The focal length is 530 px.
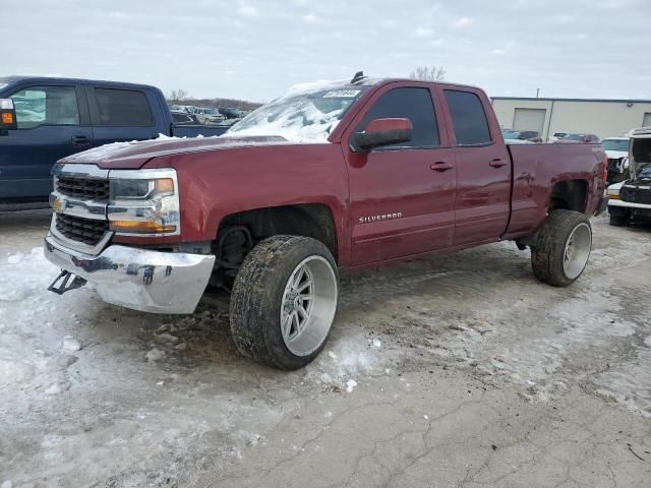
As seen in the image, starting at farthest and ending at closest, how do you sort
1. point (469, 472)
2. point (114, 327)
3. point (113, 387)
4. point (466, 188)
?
point (466, 188) → point (114, 327) → point (113, 387) → point (469, 472)

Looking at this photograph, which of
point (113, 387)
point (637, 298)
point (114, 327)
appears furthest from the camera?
point (637, 298)

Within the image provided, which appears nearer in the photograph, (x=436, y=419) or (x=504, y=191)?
(x=436, y=419)

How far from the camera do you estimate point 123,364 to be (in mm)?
3248

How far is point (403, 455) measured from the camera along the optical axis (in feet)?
8.32

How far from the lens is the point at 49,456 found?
235 centimetres

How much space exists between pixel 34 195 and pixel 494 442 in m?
6.31

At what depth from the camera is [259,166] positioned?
3.12 metres

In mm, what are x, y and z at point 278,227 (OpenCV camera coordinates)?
(-333, -118, 3752)

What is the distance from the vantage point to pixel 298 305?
3.38m

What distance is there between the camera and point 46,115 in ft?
22.2

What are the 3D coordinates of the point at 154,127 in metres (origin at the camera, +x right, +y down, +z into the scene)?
(-2.49, -1.69, 7.72)

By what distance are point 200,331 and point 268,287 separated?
103 cm

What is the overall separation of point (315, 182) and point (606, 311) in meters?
3.15

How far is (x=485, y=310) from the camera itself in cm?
464

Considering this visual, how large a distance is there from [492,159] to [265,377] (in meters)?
2.87

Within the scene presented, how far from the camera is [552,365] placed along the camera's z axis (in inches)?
142

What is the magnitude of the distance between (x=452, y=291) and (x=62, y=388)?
3.50m

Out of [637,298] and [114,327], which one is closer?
[114,327]

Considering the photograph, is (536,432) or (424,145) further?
(424,145)

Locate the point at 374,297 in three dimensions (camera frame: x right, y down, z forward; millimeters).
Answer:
(445, 482, 4801)

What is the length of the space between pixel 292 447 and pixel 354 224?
1.62m

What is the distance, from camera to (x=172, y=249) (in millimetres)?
2863
